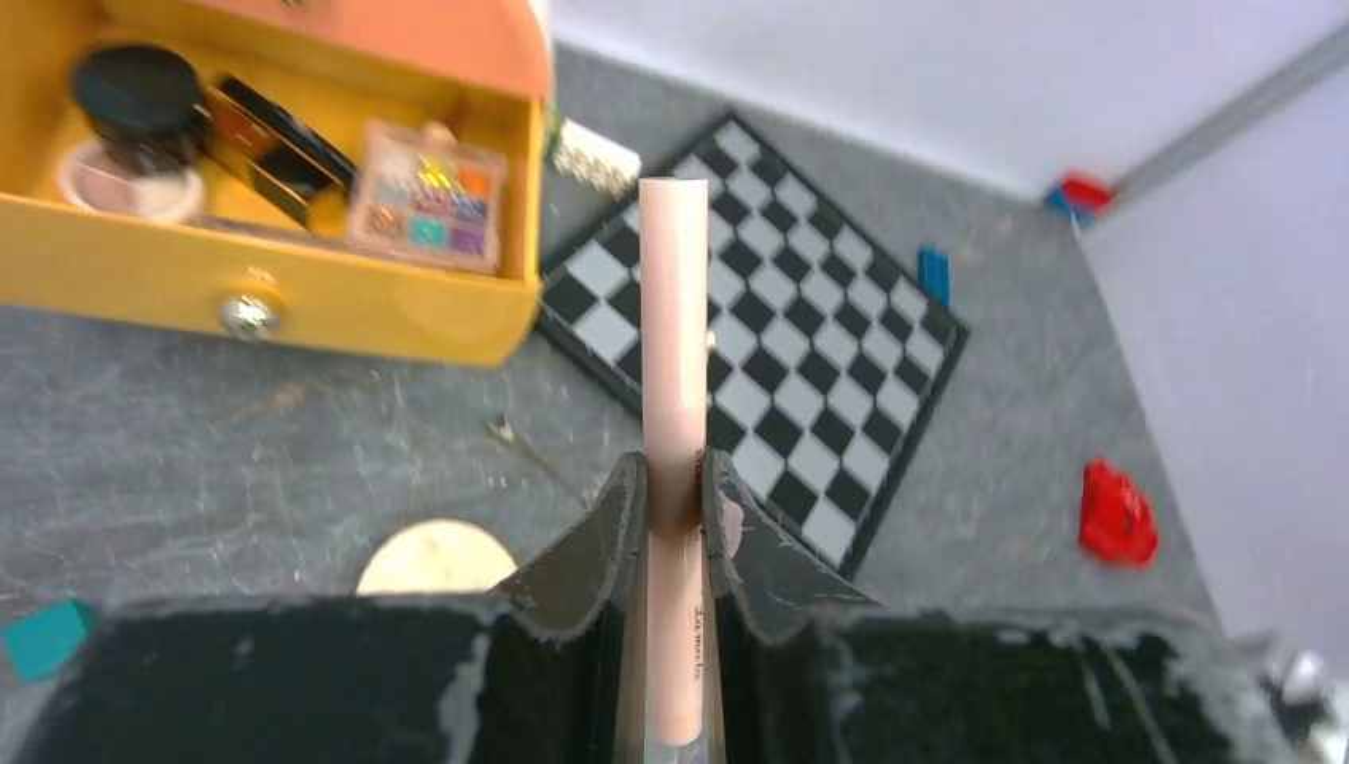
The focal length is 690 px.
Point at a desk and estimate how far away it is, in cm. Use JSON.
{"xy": [241, 432], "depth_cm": 38.0}
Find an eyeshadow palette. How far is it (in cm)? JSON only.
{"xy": [430, 198], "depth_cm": 34.5}
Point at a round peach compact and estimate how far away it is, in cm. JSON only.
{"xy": [433, 557], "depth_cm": 38.4}
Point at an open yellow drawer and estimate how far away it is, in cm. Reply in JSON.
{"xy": [272, 293], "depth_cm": 27.9}
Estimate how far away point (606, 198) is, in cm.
55.0
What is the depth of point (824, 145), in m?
0.712
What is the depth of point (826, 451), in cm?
52.1
